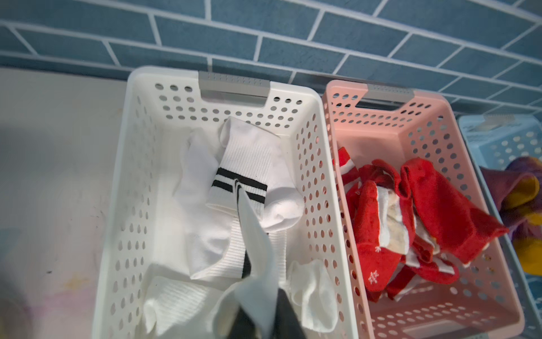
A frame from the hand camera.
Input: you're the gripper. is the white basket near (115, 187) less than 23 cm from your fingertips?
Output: Yes
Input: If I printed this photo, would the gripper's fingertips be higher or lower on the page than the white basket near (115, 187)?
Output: Lower
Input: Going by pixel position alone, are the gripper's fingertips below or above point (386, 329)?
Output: Above
